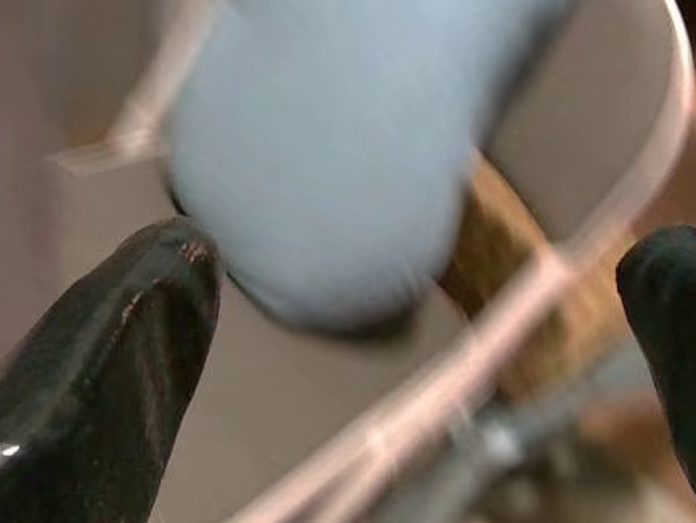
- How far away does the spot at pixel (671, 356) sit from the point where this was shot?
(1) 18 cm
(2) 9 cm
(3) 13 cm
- (2)
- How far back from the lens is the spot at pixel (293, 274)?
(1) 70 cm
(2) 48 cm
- (2)
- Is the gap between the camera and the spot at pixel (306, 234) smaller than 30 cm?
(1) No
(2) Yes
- (1)
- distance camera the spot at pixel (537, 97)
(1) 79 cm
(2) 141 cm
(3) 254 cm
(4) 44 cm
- (4)
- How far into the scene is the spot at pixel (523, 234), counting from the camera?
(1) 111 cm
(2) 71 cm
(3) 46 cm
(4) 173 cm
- (3)
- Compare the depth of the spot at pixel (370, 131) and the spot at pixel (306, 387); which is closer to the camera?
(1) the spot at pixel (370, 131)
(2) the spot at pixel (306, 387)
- (1)
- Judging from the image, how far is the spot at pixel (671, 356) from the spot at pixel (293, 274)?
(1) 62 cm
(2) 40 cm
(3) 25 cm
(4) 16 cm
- (2)
